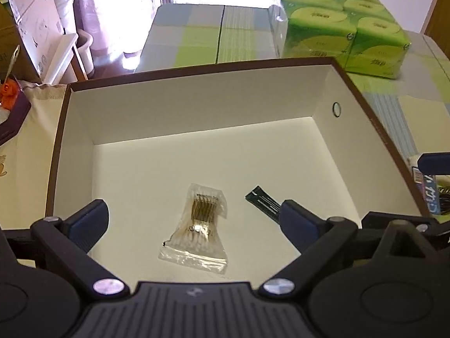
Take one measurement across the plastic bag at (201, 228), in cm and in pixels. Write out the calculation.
Actual size ~ 9.2 cm
Endpoints: (191, 267), (212, 188)
Size in the image = sqrt((212 - 191)**2 + (267 - 188)**2) = 82 px
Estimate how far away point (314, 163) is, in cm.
38.1
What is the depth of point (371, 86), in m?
0.482
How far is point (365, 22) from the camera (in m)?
0.456
